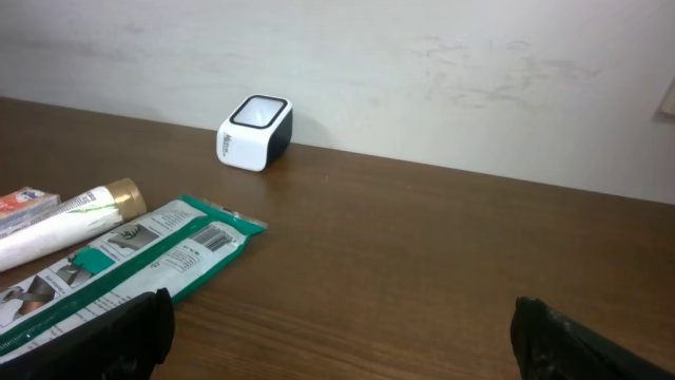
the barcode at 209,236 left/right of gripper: left
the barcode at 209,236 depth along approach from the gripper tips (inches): 9.3
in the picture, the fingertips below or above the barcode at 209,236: below
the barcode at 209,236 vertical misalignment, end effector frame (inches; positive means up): -5.0
